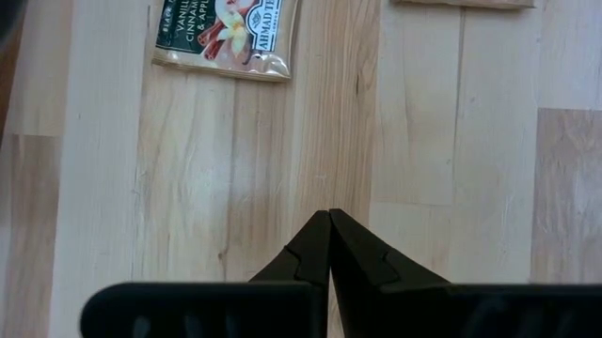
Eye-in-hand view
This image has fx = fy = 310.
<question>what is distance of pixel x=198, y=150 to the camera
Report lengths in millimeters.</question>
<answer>169mm</answer>
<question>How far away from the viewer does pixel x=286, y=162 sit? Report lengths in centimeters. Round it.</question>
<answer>17cm</answer>
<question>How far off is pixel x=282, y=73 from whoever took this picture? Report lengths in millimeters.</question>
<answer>166mm</answer>
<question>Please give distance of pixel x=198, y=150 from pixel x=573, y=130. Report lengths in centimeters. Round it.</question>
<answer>20cm</answer>
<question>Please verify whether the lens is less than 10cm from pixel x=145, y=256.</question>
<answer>No</answer>
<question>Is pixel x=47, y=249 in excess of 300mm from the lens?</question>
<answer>No</answer>
